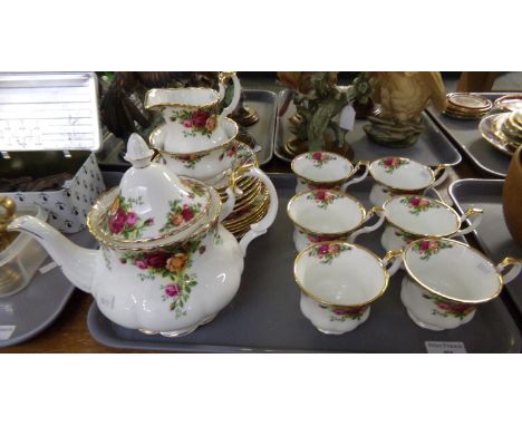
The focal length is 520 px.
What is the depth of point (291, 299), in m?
0.552
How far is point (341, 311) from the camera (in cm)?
48.8
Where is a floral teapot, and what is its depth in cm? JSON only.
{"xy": [155, 249], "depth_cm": 43.4}
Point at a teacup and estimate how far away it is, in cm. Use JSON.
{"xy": [422, 220], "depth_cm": 63.3}
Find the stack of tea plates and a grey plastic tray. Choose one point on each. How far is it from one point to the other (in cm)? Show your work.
Stack of tea plates: pixel (245, 196), depth ~ 58.7 cm
Grey plastic tray: pixel (284, 318), depth ~ 53.0 cm
Difference in the image plane ~ 13.3 cm
Depth difference = 58.7 - 53.0 = 5.7 cm
Total distance = sqrt(difference in the image plane**2 + depth difference**2) = sqrt(13.3**2 + 5.7**2) = 14.5 cm
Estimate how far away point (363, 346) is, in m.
0.507
